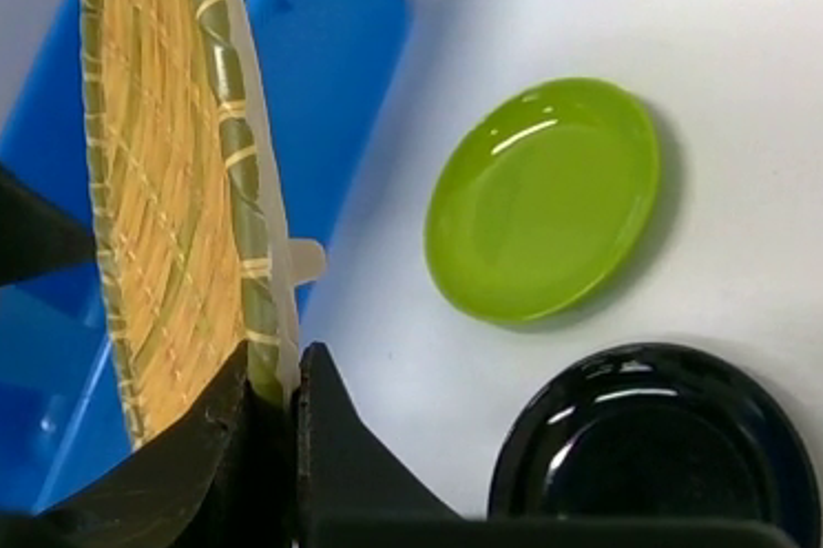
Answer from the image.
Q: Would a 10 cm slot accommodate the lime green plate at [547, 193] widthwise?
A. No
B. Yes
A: A.
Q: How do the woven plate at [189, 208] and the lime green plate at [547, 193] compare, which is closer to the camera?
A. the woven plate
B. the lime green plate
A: A.
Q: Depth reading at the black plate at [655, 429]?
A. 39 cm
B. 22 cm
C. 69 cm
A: A.
